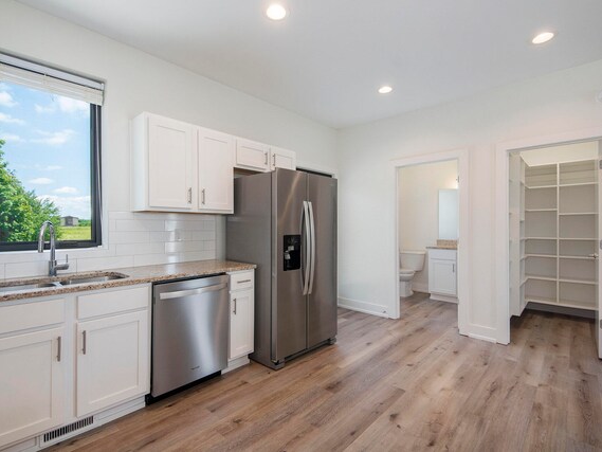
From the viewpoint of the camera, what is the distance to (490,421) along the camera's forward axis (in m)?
2.14

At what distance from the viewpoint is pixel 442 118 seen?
3999mm

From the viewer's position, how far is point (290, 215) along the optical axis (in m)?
2.94

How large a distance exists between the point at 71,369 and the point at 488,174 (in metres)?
4.15

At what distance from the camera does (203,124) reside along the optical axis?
3194 millimetres

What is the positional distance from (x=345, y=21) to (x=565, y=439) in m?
3.09

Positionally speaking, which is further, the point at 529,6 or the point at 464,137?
the point at 464,137

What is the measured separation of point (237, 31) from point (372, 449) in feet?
9.95

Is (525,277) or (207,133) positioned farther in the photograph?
(525,277)

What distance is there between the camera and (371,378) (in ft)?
8.86

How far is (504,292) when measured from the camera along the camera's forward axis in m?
3.50

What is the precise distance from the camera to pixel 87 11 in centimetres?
219

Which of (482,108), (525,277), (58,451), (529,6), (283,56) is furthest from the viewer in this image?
(525,277)

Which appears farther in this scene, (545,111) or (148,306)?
(545,111)

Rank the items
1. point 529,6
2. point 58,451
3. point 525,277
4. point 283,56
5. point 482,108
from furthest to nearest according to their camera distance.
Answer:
point 525,277
point 482,108
point 283,56
point 529,6
point 58,451

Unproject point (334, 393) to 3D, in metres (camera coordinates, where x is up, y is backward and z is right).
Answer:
(-1.29, -2.45, 0.25)

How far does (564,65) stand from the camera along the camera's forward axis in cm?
311

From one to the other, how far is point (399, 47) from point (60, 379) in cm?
341

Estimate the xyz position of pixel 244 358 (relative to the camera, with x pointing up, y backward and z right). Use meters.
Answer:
(-1.23, -2.93, -0.53)

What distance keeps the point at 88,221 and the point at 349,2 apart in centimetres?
257

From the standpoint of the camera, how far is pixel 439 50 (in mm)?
2788

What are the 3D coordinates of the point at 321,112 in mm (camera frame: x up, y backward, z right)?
(1537, -4306, 261)

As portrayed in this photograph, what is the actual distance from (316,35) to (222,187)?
151 cm
